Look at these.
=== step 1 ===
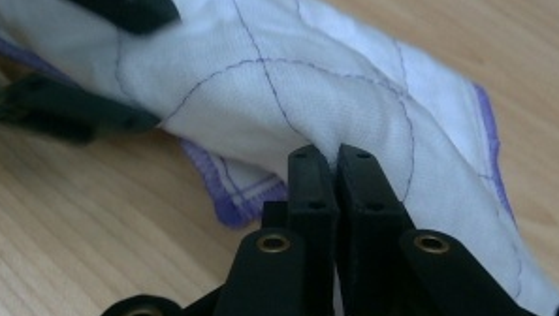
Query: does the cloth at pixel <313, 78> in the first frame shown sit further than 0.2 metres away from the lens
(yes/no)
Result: no
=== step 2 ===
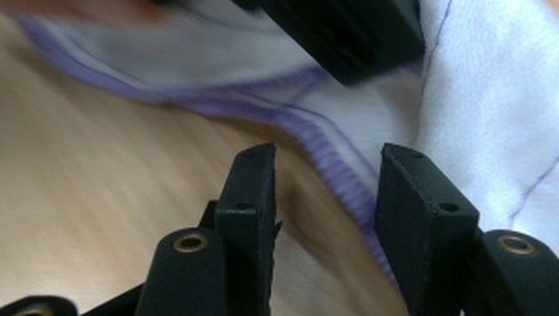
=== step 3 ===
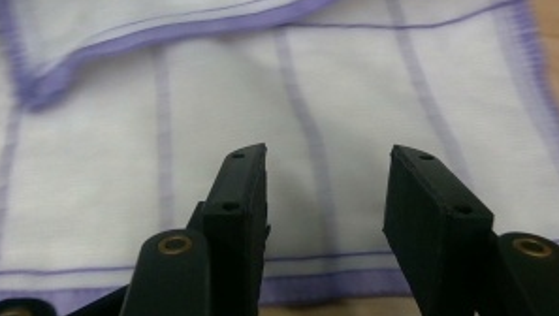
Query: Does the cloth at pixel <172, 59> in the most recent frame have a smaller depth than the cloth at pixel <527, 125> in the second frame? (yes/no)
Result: no
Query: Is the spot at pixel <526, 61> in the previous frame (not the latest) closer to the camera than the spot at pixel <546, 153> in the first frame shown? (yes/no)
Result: yes
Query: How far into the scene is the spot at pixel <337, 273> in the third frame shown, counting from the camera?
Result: 0.114 metres
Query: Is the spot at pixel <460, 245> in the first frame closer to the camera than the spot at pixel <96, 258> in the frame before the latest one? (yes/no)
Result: yes
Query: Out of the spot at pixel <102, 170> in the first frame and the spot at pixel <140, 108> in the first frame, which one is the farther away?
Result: the spot at pixel <102, 170> in the first frame
